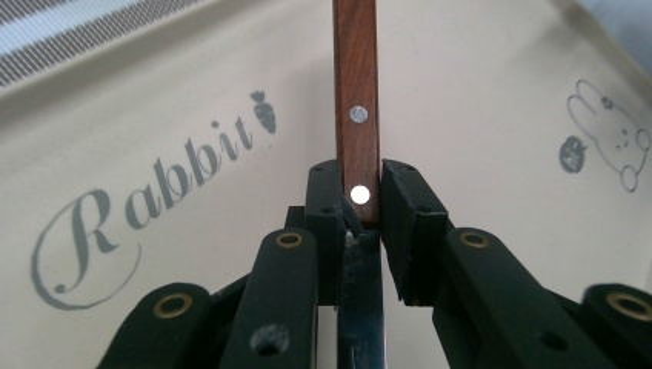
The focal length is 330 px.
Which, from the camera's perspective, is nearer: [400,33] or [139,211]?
[139,211]

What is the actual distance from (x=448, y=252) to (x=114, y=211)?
0.347 ft

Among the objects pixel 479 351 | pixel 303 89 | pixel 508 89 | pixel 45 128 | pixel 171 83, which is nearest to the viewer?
pixel 479 351

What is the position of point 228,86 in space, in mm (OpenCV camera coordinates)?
(-41, -41, 141)

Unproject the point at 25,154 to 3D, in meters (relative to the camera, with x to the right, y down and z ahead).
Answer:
(-0.098, -0.010, 0.108)

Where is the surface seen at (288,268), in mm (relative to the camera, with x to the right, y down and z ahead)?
(-7, 16, 64)

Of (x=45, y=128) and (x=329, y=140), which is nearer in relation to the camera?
(x=45, y=128)

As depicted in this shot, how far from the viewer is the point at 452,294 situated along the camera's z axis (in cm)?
7.1

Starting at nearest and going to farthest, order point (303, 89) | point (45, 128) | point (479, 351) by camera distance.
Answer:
point (479, 351)
point (45, 128)
point (303, 89)

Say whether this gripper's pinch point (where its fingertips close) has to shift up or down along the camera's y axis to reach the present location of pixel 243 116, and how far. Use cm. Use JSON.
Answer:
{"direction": "up", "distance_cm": 3.0}

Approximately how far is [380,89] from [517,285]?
12.9cm

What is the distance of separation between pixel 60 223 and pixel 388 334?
0.121m

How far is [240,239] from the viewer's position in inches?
4.85

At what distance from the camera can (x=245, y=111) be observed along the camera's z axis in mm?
140

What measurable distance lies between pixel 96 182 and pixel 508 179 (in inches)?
7.48

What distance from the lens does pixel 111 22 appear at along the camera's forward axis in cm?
13.6

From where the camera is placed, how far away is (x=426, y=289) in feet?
0.263

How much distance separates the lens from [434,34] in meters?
0.198

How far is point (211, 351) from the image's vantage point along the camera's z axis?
0.193 ft

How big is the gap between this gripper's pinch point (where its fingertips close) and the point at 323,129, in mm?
48

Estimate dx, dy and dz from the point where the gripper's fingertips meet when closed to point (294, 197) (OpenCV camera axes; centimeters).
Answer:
(-2.3, 0.3, 2.4)

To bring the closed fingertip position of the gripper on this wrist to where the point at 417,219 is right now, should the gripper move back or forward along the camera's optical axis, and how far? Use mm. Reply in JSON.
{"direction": "back", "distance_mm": 37}

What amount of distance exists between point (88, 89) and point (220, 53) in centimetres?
5.2

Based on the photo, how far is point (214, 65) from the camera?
14.2cm

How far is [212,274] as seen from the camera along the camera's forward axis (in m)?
0.116

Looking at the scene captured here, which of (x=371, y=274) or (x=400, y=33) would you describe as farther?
(x=400, y=33)

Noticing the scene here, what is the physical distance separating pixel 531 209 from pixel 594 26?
174 mm
